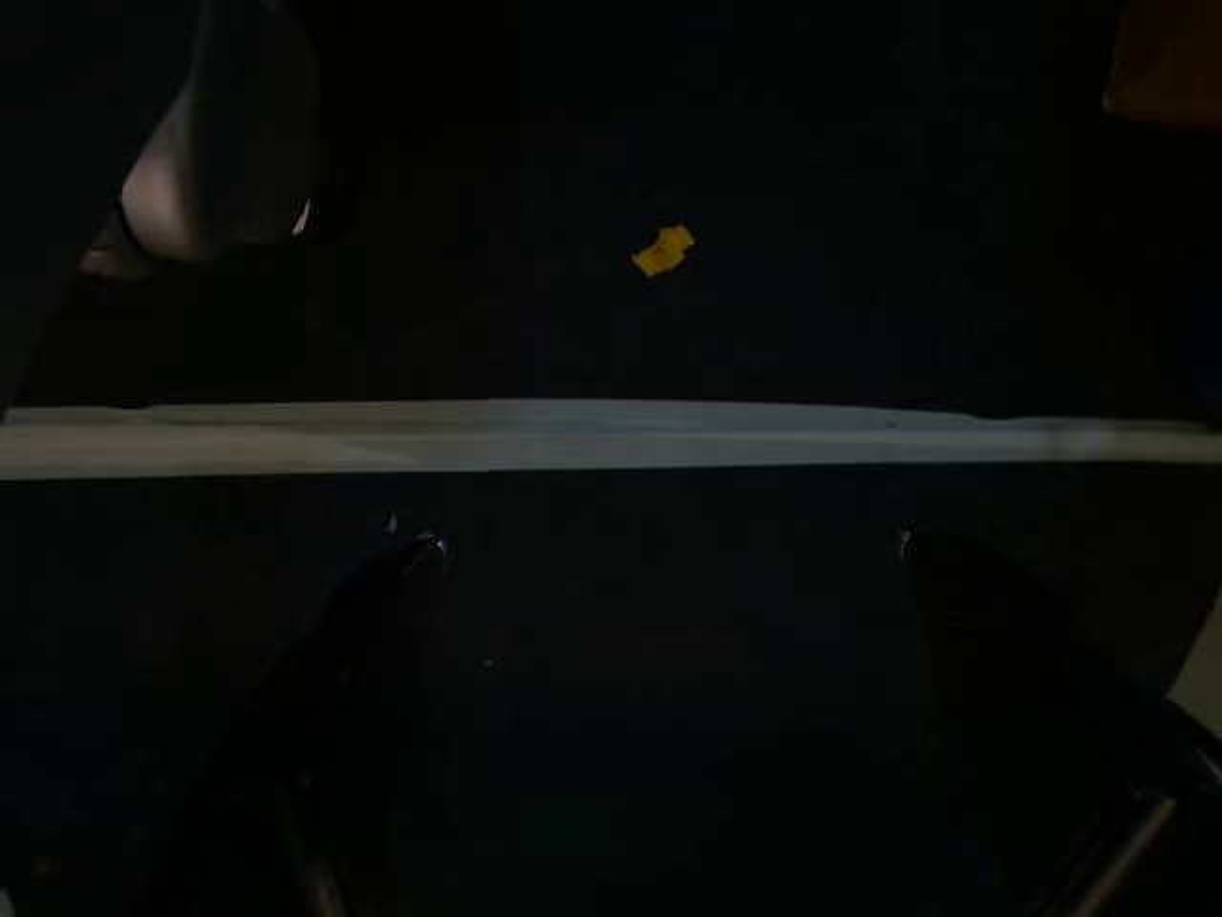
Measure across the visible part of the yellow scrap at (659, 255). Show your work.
Physical span ≈ 4.3 cm
Edge pixels: (641, 273), (687, 230)
Apparent span = √((687 − 641)² + (273 − 230)²) = 63 px
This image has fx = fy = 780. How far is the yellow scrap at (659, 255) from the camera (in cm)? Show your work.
Depth = focal length × physical span ÷ apparent span = 780 × 4.3 ÷ 63 = 53.2 cm
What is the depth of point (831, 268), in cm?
56.8
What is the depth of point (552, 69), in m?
0.49
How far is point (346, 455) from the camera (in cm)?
57.5
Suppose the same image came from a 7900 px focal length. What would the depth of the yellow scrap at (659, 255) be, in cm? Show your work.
Depth = focal length × physical span ÷ apparent span = 7900 × 4.3 ÷ 63 = 539.2 cm
